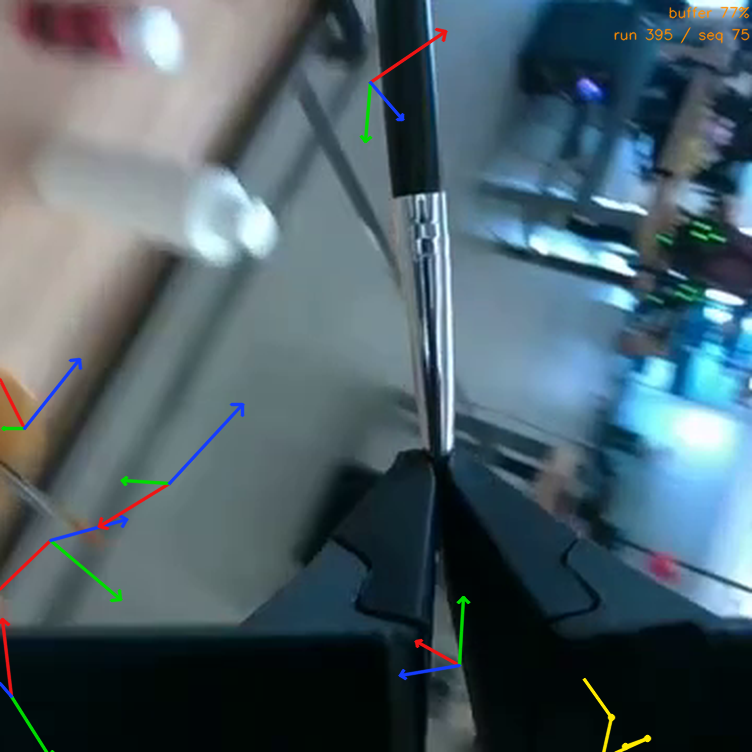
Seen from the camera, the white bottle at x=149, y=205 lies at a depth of 38.4 centimeters.
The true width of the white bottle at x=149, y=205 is 4.6 centimeters.
